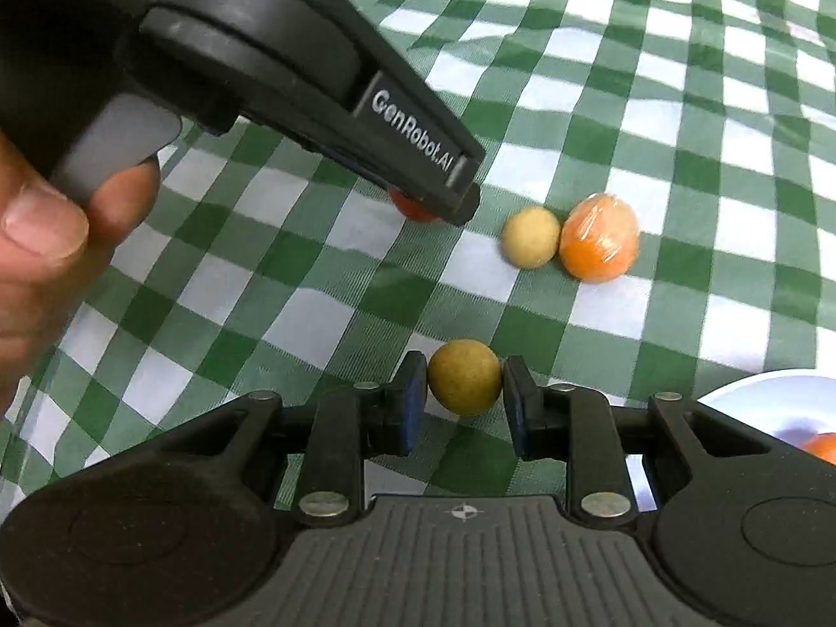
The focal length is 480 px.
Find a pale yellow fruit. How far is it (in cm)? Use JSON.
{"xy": [531, 237], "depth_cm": 21.4}
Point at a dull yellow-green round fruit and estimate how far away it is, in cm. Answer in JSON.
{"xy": [463, 376], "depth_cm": 13.6}
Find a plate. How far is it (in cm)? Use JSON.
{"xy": [790, 401], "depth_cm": 15.9}
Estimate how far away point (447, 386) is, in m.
0.136
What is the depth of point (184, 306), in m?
0.215
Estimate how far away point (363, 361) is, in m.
0.201
